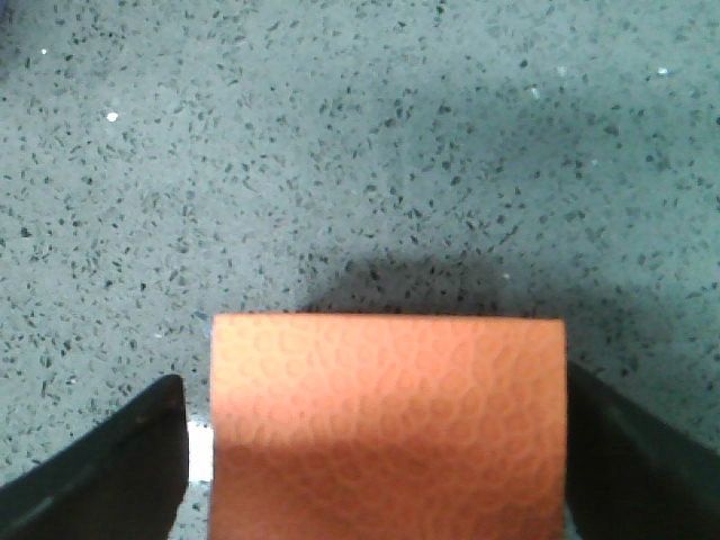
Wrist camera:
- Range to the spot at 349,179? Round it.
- About 16 centimeters.
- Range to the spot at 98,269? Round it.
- About 17 centimeters.
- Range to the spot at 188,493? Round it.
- About 16 centimeters.
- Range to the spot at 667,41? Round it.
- About 16 centimeters.
